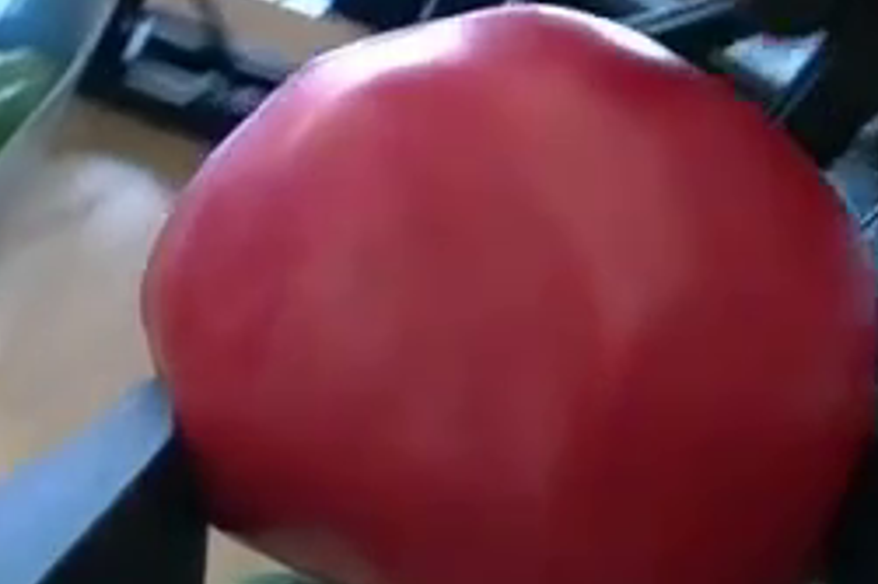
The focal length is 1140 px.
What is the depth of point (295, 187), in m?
0.092
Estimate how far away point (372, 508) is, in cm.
8.8
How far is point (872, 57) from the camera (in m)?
0.173
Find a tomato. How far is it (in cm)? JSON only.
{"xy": [515, 309], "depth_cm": 8.5}
